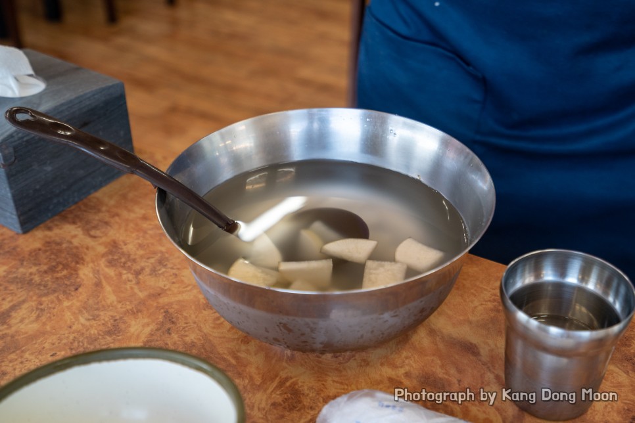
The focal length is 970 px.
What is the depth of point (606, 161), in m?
0.942
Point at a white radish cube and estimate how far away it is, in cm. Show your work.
Location: (351, 249)
Edge pixels: (322, 249), (374, 249)
Apparent span = 374 - 322 = 52 px
Physical span ≈ 3.6 cm
Depth = focal length × physical span / apparent span = 970 × 3.6 / 52 = 67.2 cm
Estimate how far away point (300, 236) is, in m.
0.695
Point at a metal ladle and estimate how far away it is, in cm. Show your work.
Location: (178, 188)
Edge pixels: (4, 117), (367, 235)
Apparent span = √((367 - 4)² + (235 - 117)²) = 382 px
Physical span ≈ 26.3 cm
Depth = focal length × physical span / apparent span = 970 × 26.3 / 382 = 66.8 cm
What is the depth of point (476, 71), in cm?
95.1
